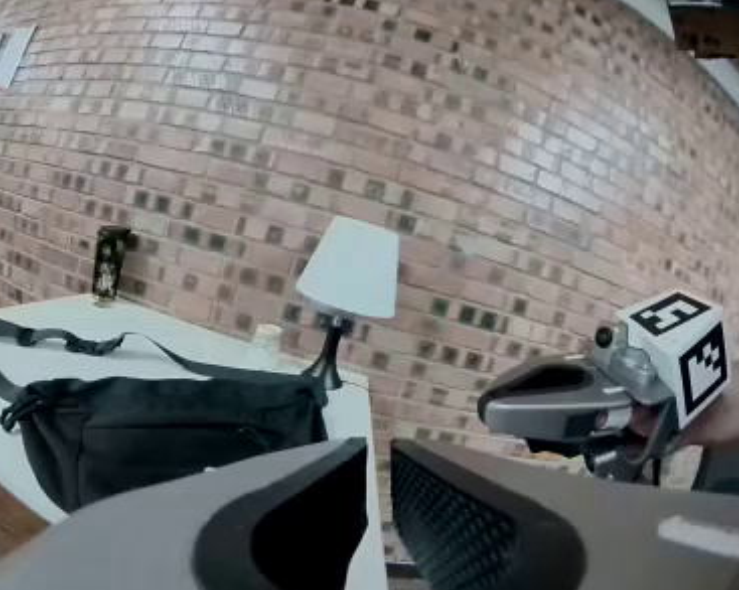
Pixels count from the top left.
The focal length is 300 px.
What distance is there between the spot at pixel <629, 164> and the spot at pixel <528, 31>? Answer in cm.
52.8 cm
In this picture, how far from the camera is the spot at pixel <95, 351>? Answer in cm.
43.6 cm
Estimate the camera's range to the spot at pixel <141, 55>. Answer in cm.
65.5 cm
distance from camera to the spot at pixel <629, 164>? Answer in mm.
754 mm
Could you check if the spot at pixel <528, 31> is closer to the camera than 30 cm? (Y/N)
N
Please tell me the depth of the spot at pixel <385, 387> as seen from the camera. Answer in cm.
80.0 cm
